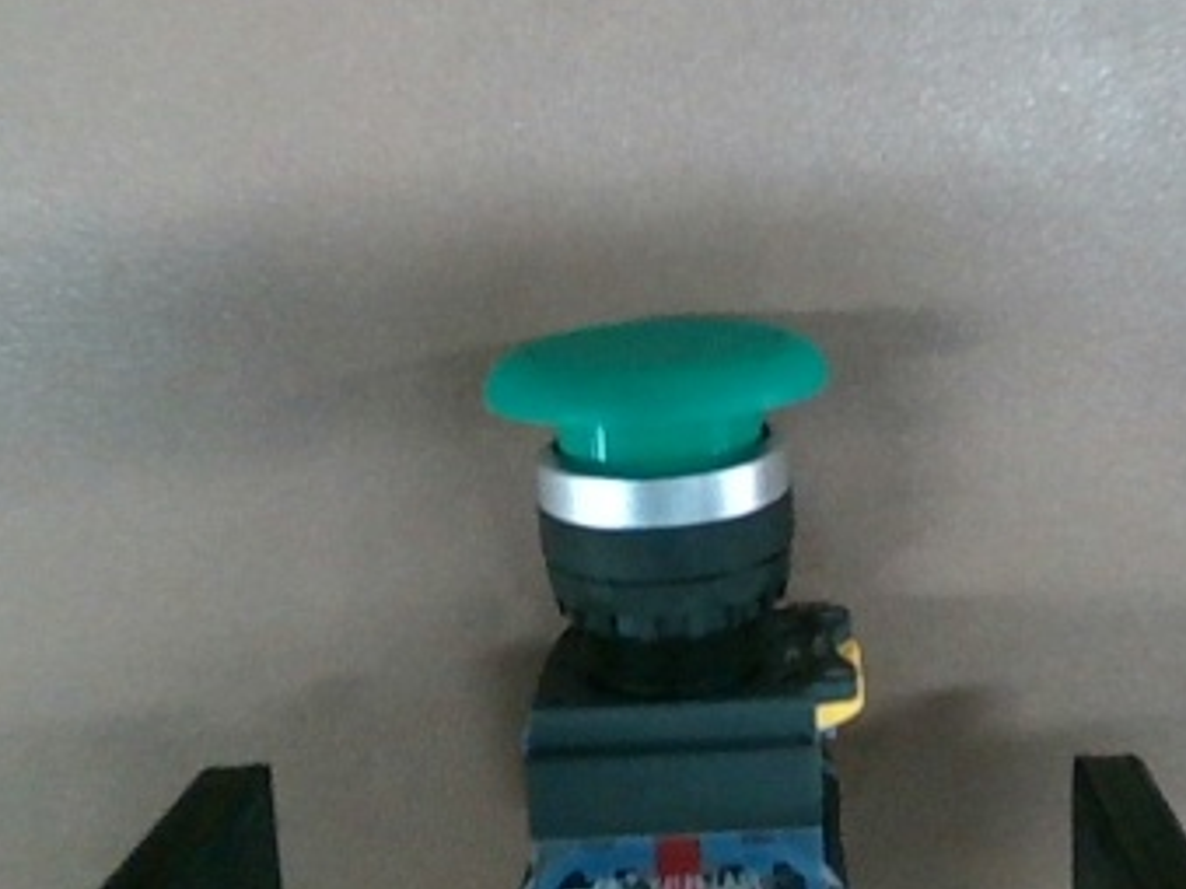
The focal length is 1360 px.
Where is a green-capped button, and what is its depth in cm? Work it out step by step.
Location: (666, 393)
Edges: (510, 416), (826, 376)
Apparent span = sqrt((826 - 510)^2 + (416 - 376)^2) = 319 px
True span ≈ 3.6 cm
Distance from the camera = focal length * true span / apparent span = 1360 * 3.6 / 319 = 15.3 cm
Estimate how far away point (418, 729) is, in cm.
17.9
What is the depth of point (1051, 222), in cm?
16.9
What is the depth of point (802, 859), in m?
0.150
